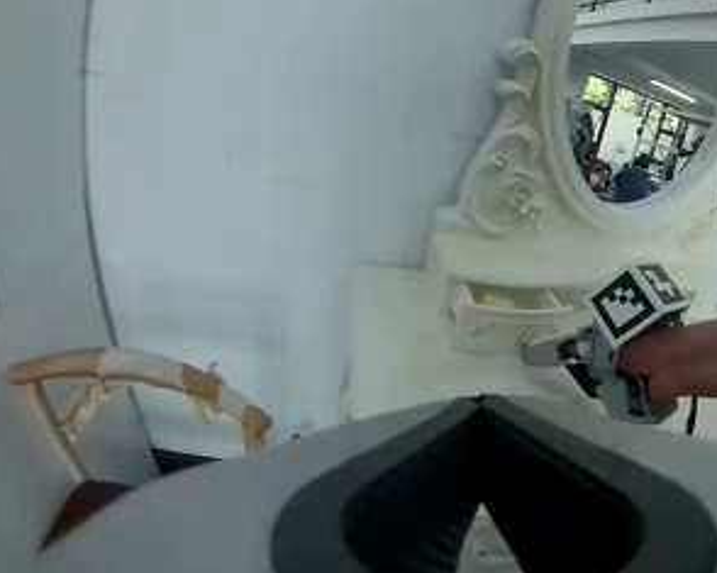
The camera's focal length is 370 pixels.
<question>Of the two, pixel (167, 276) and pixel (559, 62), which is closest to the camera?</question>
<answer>pixel (559, 62)</answer>
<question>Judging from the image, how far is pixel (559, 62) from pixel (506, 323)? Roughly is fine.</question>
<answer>16 inches</answer>
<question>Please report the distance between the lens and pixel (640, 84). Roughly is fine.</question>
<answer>20 inches</answer>
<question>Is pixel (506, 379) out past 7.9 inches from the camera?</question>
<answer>yes</answer>
